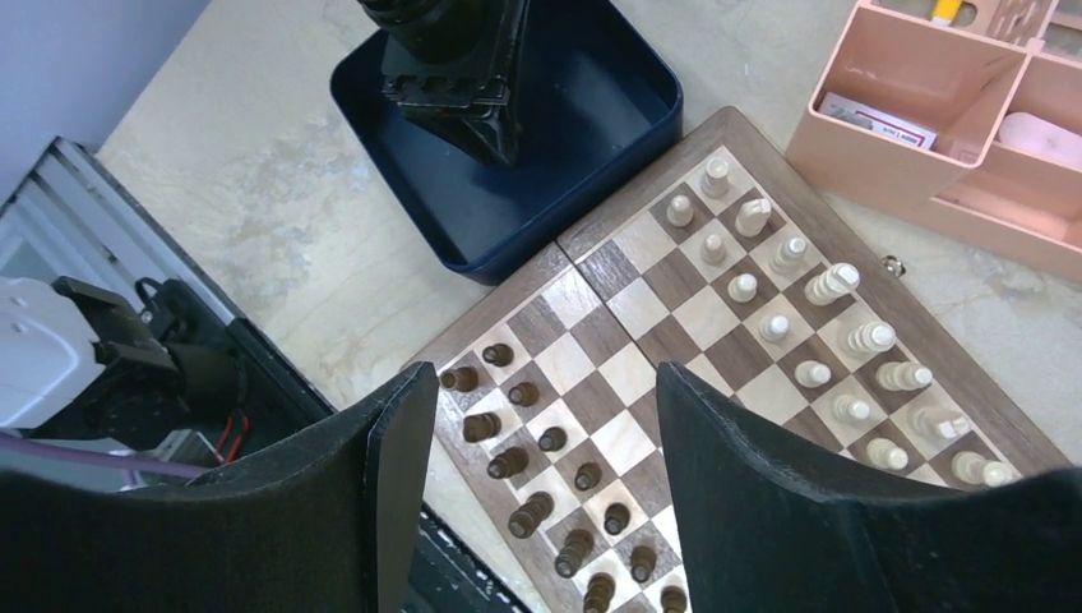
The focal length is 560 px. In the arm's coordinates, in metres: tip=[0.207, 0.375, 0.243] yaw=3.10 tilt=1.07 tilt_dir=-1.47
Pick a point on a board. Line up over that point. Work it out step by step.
Board: at (618, 305)
Spot straight below the gripper: (627, 390)
Gap right in the image ≈ -0.005 m
Gap up in the image ≈ 0.054 m
Image right, in the arm's axes = (cos(yaw), sin(yaw)) = (cos(3.10), sin(3.10)) = (-0.999, 0.042)
Image up, in the arm's axes = (-sin(yaw), cos(yaw)) = (-0.042, -0.999)
Move = gap right × image right + gap up × image up = -0.005 × (-0.999, 0.042) + 0.054 × (-0.042, -0.999) = (0.003, -0.054) m
New position = tip + move = (0.207, 0.375) + (0.003, -0.054) = (0.210, 0.321) m
Distance to move = √(0.003² + (-0.054)²) = 0.054 m
Lined up before moving (within 0.02 m)? 0.054 ≥ 0.02, so no
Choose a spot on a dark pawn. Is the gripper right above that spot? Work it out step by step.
Dark pawn: at (576, 549)
Spot straight below the gripper: (627, 390)
Gap right in the image ≈ -0.032 m
Gap up in the image ≈ -0.095 m
Image right, in the arm's axes = (cos(yaw), sin(yaw)) = (cos(3.10), sin(3.10)) = (-0.999, 0.042)
Image up, in the arm's axes = (-sin(yaw), cos(yaw)) = (-0.042, -0.999)
Move = gap right × image right + gap up × image up = -0.032 × (-0.999, 0.042) + (-0.095) × (-0.042, -0.999) = (0.036, 0.094) m
New position = tip + move = (0.207, 0.375) + (0.036, 0.094) = (0.243, 0.469) m
Distance to move = √(0.036² + 0.094²) = 0.101 m
Lined up (within 0.02 m)? 0.101 ≥ 0.02, so no
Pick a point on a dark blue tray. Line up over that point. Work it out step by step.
Dark blue tray: at (599, 86)
Spot straight below the gripper: (627, 390)
Gap right in the image ≈ -0.018 m
Gap up in the image ≈ 0.216 m
Image right, in the arm's axes = (cos(yaw), sin(yaw)) = (cos(3.10), sin(3.10)) = (-0.999, 0.042)
Image up, in the arm's axes = (-sin(yaw), cos(yaw)) = (-0.042, -0.999)
Move = gap right × image right + gap up × image up = -0.018 × (-0.999, 0.042) + 0.216 × (-0.042, -0.999) = (0.009, -0.217) m
New position = tip + move = (0.207, 0.375) + (0.009, -0.217) = (0.216, 0.158) m
Distance to move = √(0.009² + (-0.217)²) = 0.217 m
Lined up before moving (within 0.02 m)? 0.217 ≥ 0.02, so no
